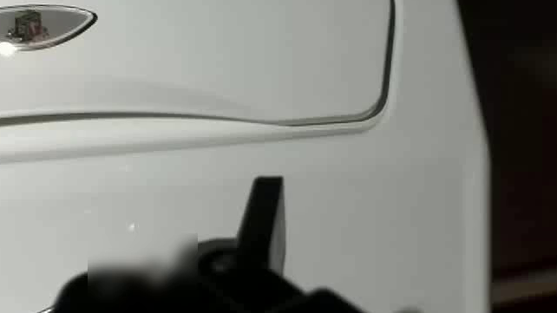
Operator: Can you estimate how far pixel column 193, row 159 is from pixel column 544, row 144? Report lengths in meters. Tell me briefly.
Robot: Estimated: 1.206 metres.
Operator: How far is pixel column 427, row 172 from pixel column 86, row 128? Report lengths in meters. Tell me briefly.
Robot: Roughly 0.245 metres in a straight line.
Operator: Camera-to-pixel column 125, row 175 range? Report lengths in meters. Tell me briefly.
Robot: 0.447 metres from the camera.
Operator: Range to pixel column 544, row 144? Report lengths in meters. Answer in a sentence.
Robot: Its depth is about 1.446 metres.
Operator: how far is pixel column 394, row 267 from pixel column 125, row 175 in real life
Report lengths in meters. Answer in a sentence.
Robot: I get 0.211 metres.
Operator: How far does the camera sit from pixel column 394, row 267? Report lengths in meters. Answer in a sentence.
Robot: The camera is 0.491 metres from pixel column 394, row 267.
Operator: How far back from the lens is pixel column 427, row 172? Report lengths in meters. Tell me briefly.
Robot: 0.476 metres, roughly.
